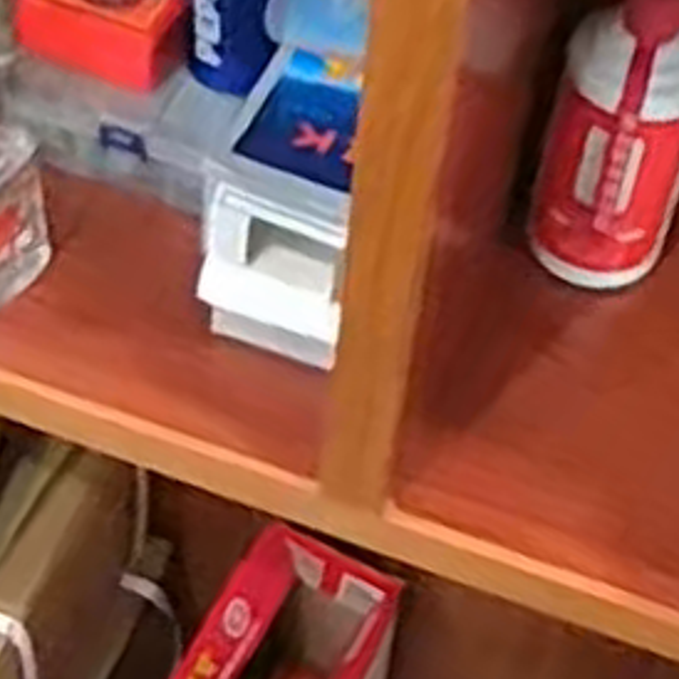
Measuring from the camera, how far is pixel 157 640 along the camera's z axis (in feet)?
4.63

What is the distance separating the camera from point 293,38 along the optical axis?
0.78 m

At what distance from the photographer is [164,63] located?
863mm

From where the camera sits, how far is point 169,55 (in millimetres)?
860

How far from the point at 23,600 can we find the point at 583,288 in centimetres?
48.5

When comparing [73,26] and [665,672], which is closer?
[73,26]

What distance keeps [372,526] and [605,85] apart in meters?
0.25

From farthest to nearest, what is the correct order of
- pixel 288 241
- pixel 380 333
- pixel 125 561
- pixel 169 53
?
pixel 125 561 → pixel 169 53 → pixel 288 241 → pixel 380 333

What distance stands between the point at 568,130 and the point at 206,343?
22.9 centimetres

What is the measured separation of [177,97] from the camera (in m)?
0.87

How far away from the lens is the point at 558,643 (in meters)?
1.39

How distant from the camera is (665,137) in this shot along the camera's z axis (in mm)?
780

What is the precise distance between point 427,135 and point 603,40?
0.804 ft

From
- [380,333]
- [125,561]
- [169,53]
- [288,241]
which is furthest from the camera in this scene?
[125,561]

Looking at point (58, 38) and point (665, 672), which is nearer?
point (58, 38)

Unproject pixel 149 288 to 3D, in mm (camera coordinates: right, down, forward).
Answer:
(-106, -28, 865)

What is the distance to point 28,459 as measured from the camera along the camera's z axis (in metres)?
1.13

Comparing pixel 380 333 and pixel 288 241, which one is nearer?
pixel 380 333

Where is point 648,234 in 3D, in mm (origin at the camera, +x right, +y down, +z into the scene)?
(166, -57, 836)

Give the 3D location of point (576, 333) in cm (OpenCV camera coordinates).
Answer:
(12.9, -0.3, 85.0)

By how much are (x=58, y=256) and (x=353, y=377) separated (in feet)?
0.82

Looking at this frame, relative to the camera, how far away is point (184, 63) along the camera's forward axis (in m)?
0.86
